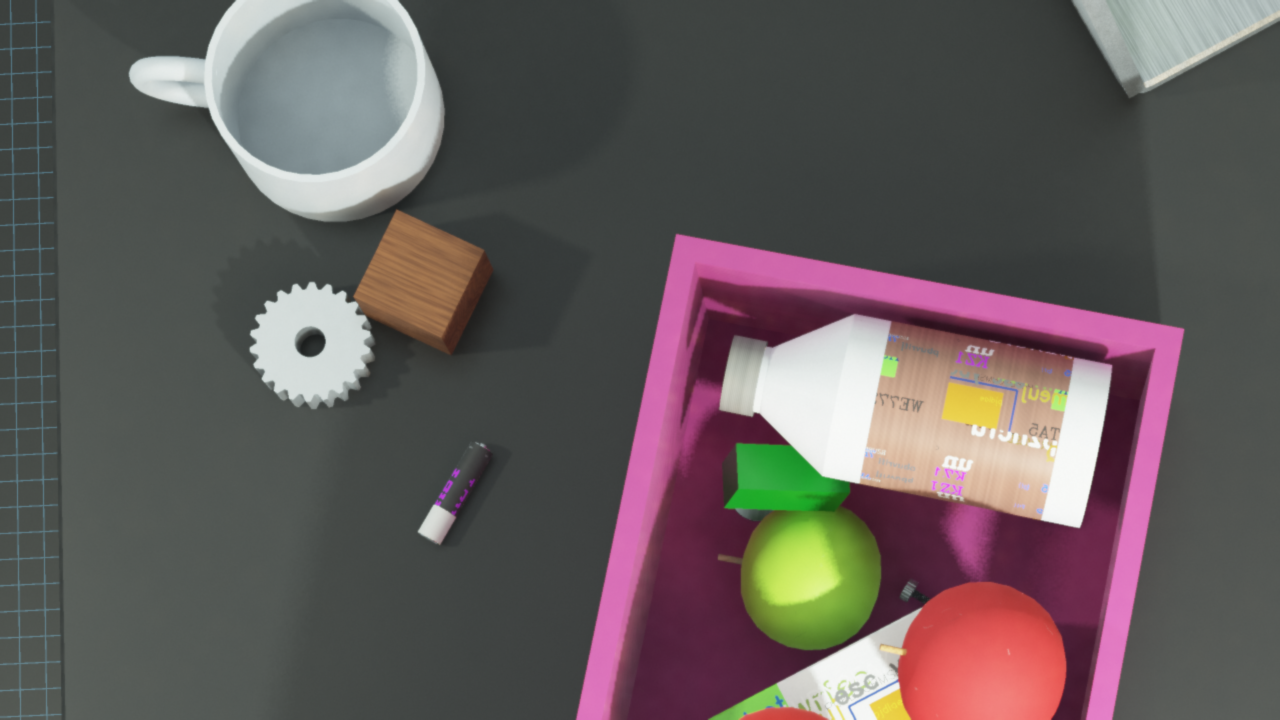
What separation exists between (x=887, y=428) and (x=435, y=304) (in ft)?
0.70

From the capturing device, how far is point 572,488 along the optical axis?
1.83 m

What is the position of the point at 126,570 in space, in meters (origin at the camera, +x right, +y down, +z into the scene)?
(-0.213, 0.087, 1.840)

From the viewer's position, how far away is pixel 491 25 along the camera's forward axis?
1.87m

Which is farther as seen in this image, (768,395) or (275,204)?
(275,204)

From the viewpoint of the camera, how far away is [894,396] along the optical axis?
1701mm

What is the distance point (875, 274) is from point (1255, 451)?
0.663ft

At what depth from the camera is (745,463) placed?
5.736 feet

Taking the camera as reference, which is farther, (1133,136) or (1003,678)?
(1133,136)

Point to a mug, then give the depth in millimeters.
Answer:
[315,101], 1867 millimeters

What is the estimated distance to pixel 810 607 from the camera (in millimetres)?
1761

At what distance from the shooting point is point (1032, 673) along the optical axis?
5.461 feet

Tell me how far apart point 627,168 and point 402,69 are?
10.4 centimetres

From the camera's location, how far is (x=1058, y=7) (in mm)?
1859

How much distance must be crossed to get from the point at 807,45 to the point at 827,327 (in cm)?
18.0

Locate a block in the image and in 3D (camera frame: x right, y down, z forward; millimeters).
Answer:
(777, 480), at (54, 48, 1749)

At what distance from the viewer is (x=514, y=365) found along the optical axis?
1845 mm

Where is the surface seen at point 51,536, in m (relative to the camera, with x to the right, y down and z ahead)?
(-0.365, 0.109, 2.751)
